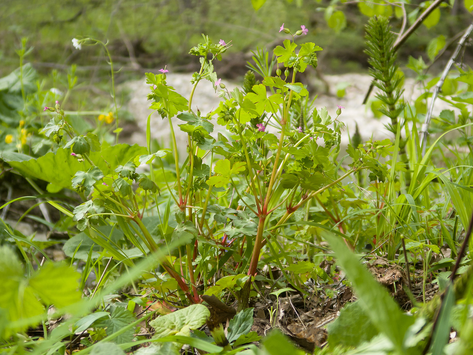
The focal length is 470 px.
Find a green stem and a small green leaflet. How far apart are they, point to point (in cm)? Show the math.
Green stem: at (279, 147), depth: about 38.1 cm
Small green leaflet: at (224, 172), depth: about 36.9 cm
Difference in the image plane: about 4.9 cm
Depth difference = 38.1 - 36.9 = 1.2 cm
Distance = sqrt(difference in the image plane^2 + depth difference^2) = sqrt(4.9^2 + 1.2^2) = 5.0 cm
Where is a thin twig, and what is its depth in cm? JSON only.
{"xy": [407, 265], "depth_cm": 34.3}
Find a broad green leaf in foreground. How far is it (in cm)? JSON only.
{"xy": [371, 295], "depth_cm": 23.5}
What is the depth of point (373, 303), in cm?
23.4
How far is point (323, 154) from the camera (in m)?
0.372
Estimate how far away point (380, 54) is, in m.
0.520
